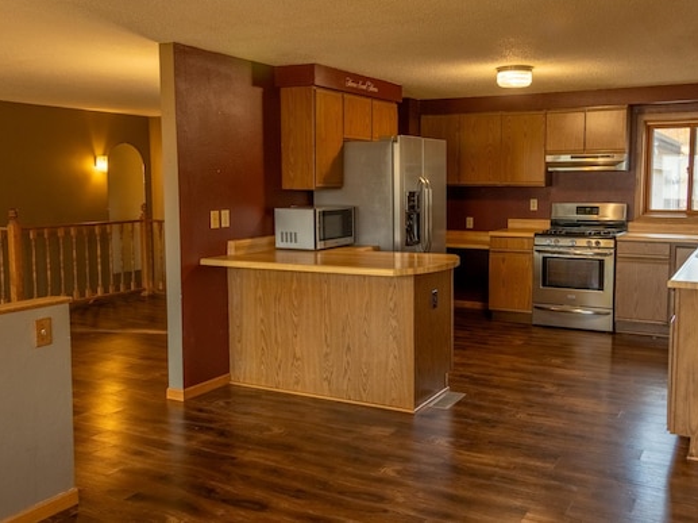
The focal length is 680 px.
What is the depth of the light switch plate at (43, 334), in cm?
266.8
